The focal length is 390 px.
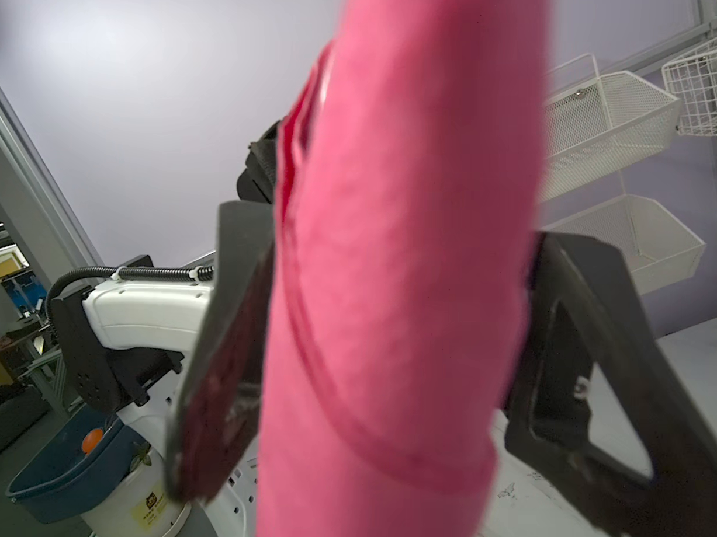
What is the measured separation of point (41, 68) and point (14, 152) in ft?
0.437

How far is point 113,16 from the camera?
1.911 feet

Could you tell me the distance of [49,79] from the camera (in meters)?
0.607

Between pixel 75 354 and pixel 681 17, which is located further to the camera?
pixel 681 17

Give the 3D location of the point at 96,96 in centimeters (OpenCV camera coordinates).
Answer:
(-42.1, -25.8, 61.4)

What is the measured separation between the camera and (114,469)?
0.629 metres

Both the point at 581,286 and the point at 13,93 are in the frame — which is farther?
the point at 13,93

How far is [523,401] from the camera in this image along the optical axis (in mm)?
125

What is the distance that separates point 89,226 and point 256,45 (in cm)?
41.0

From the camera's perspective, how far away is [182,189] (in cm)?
65.5

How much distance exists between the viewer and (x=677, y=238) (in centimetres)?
53.3

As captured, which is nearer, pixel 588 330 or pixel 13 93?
pixel 588 330

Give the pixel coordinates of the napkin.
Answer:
(395, 293)

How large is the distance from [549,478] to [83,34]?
78.2 cm

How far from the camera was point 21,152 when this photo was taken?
2.027ft

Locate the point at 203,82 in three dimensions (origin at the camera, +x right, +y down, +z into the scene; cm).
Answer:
(-24.4, -27.4, 60.8)

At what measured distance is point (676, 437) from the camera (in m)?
0.067

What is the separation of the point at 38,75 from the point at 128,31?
16.6 cm
